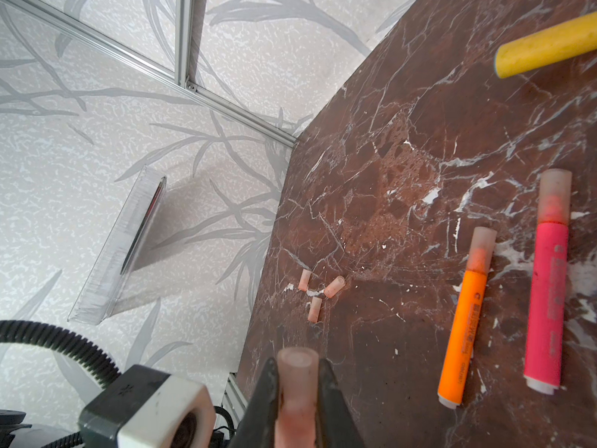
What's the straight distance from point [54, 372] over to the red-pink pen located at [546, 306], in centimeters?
I get 86.0 cm.
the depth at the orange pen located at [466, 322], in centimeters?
The depth is 19.7 cm.
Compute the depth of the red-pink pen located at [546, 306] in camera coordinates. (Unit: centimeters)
Roughly 15.9 cm from the viewpoint.
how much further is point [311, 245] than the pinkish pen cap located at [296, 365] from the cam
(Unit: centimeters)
I'd say 42.3 cm.
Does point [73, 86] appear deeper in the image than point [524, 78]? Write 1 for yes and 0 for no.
1
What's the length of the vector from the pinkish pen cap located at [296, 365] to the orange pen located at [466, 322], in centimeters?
Roughly 17.5 cm in a straight line.
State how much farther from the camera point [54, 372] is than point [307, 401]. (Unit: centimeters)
That's about 48.8 cm.
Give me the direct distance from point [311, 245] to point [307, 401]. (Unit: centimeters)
Roughly 43.7 cm.
